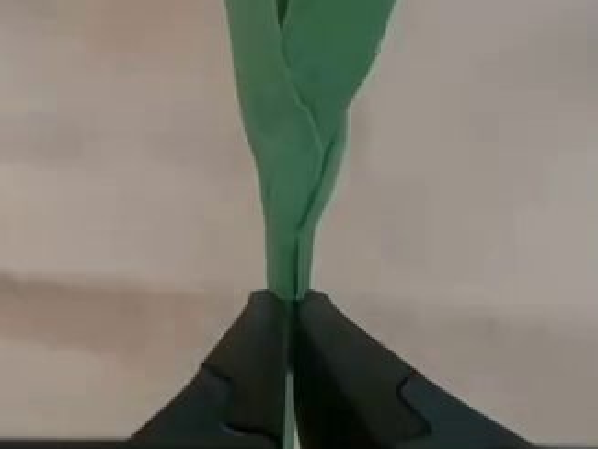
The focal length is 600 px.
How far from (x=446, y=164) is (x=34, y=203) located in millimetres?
149

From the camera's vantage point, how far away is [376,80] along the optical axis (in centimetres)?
21.6

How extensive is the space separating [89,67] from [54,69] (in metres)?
0.012

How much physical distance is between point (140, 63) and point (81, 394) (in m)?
0.122

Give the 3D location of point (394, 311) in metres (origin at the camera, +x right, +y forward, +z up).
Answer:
(0.035, 0.228, -0.032)

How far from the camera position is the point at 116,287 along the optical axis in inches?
8.27

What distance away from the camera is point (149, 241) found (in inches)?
8.27

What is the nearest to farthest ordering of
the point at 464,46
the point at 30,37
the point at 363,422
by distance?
the point at 363,422, the point at 30,37, the point at 464,46

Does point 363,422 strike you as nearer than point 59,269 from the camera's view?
Yes

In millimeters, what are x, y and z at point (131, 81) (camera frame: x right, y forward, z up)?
(-59, 204, 50)

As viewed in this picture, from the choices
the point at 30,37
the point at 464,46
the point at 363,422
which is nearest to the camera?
the point at 363,422

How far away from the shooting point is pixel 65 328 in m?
0.209

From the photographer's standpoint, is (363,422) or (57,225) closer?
(363,422)

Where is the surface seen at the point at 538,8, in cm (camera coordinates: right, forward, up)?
(8.5, 22.1, 7.8)

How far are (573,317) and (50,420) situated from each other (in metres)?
0.200

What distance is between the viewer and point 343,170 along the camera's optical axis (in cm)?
21.9

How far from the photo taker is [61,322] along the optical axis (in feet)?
0.684

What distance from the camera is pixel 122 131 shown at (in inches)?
8.07

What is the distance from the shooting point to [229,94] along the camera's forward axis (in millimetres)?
209

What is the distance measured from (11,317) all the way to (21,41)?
9.8 cm

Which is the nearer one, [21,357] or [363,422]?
[363,422]

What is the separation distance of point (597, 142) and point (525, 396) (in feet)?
0.327

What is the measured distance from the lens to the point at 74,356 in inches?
8.28
